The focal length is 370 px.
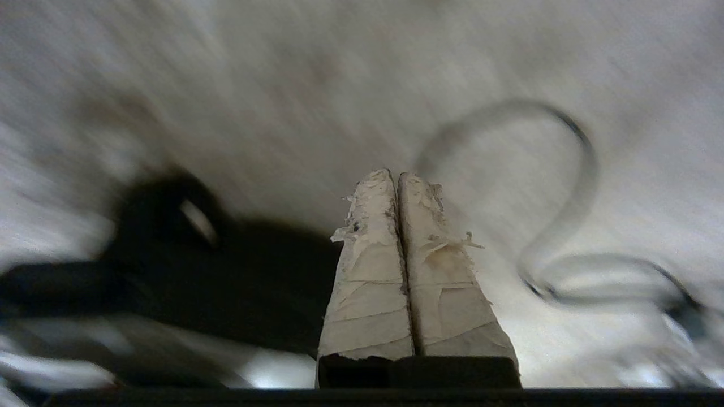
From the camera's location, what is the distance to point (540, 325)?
2.143ft

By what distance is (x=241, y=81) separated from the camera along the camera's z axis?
1.335 feet

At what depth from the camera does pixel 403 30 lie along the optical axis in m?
0.359

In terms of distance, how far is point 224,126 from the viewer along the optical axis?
444 mm

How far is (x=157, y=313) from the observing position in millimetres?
318

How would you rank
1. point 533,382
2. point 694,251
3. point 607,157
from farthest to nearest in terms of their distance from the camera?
point 533,382 → point 694,251 → point 607,157

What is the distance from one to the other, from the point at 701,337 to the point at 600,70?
1.895ft

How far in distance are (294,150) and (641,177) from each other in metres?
0.431

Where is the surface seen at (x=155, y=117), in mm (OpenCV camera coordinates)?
(-258, -108, 446)

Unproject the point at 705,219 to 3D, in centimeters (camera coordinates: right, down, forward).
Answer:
(45.6, 1.9, 47.8)

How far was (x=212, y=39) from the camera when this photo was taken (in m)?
0.380

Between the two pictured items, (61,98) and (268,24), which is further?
(61,98)

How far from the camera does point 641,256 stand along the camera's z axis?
528 mm

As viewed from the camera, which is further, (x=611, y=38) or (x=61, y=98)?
(x=61, y=98)

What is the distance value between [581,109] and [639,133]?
78 millimetres

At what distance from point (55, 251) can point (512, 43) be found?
0.773m

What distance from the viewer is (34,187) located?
53.9 centimetres
